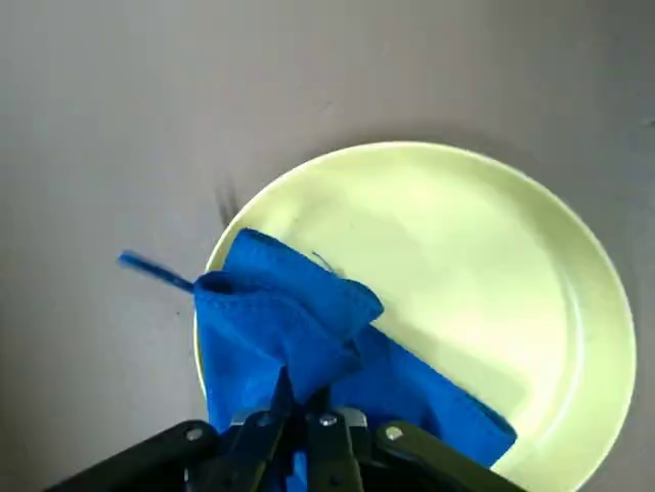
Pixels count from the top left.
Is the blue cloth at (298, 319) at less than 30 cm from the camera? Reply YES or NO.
YES
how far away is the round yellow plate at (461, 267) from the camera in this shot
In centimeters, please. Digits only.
17.2
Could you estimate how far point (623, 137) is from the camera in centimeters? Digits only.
15.6
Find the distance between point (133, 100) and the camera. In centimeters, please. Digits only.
19.1
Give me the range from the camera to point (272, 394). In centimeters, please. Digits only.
12.9
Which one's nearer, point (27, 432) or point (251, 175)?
point (251, 175)
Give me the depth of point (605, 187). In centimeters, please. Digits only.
16.0
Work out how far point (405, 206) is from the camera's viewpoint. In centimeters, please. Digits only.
17.1
